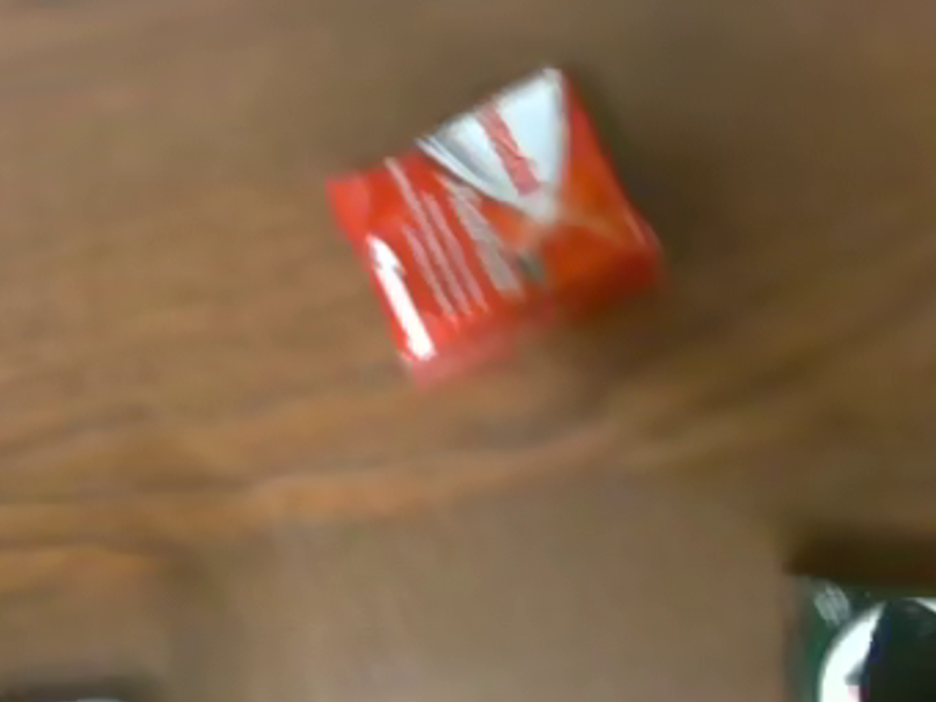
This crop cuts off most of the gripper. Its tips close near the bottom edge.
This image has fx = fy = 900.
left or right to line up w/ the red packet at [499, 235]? right
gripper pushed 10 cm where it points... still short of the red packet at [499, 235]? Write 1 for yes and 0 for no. 1
